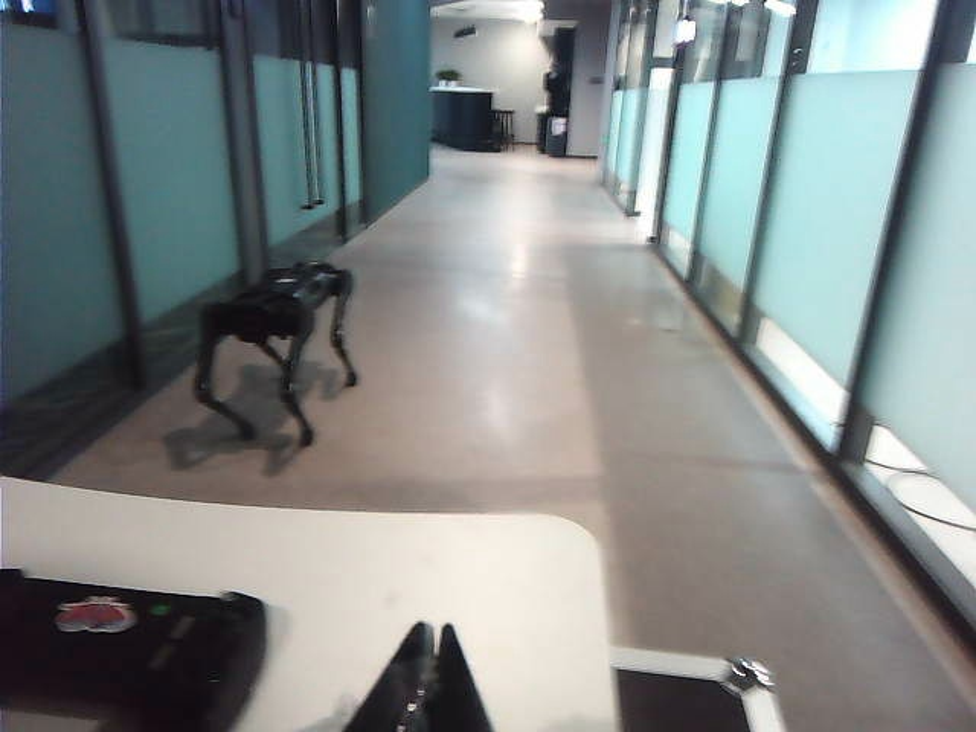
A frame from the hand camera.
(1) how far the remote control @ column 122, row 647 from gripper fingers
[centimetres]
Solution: 42.2 centimetres.
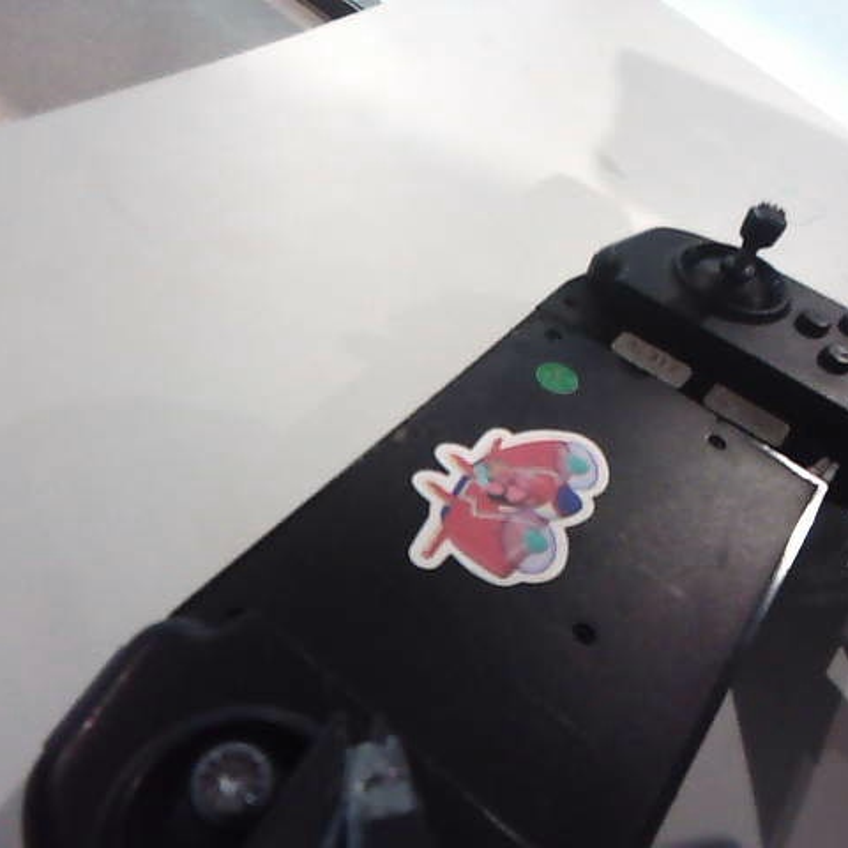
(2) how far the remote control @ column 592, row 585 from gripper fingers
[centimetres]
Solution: 7.0 centimetres.
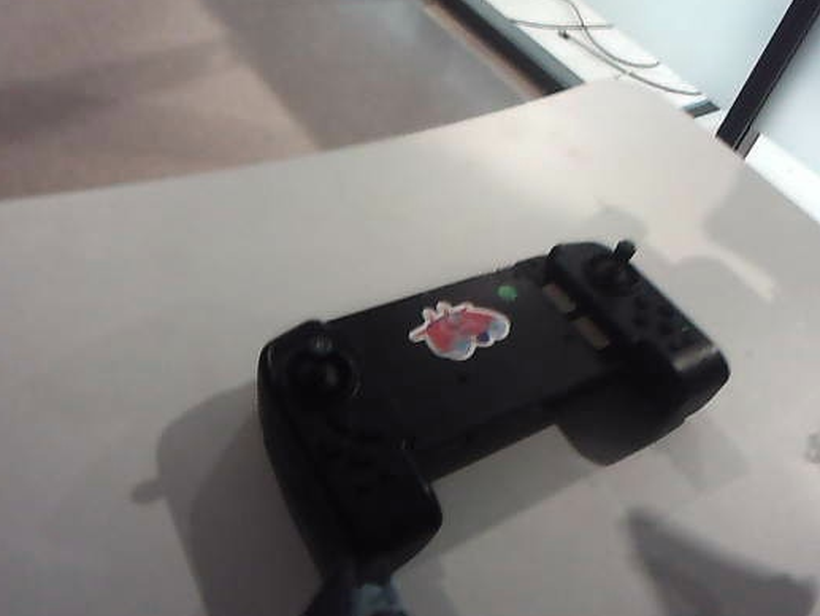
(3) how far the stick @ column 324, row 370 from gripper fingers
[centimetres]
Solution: 20.5 centimetres.
